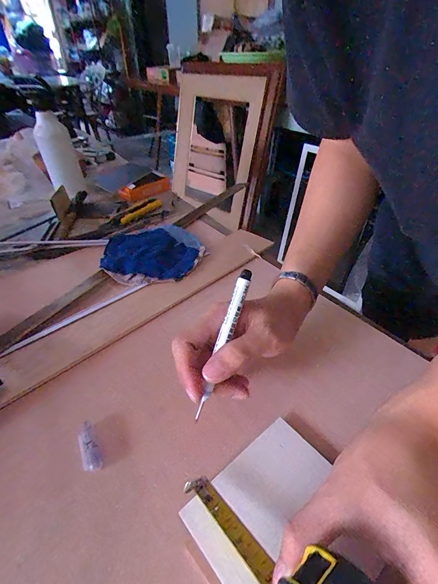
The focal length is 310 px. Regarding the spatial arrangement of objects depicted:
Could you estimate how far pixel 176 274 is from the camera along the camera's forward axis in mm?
447

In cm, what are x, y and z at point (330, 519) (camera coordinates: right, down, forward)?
(6.5, 13.2, 17.9)

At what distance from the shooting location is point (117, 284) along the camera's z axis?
436 mm

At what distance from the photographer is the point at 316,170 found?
1.248 ft

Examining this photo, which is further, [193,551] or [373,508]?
[193,551]

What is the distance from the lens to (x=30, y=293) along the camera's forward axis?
0.506 meters

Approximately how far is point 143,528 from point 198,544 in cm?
4.3

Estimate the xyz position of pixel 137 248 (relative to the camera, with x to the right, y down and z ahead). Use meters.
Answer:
(-0.130, -0.070, 0.494)

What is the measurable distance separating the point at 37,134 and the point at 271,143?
4.251 ft

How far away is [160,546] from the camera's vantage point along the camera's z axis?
0.215 metres

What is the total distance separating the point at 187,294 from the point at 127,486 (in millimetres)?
232

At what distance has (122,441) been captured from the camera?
0.904 feet

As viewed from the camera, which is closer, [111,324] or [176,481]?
[176,481]

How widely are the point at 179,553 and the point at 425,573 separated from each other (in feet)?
0.485

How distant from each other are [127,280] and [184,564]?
32.6 centimetres

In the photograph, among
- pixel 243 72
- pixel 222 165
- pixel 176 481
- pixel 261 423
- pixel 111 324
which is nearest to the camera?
pixel 176 481

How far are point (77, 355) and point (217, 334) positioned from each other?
0.614 ft

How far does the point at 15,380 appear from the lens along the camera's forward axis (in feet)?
1.067

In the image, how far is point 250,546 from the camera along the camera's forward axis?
0.657 ft

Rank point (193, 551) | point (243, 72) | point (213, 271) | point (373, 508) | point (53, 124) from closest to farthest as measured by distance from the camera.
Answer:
point (373, 508)
point (193, 551)
point (213, 271)
point (53, 124)
point (243, 72)

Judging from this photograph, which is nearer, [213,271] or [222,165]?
[213,271]

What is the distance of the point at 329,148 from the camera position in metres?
0.365

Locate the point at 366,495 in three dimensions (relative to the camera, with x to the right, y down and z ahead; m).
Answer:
(0.085, 0.117, 0.178)
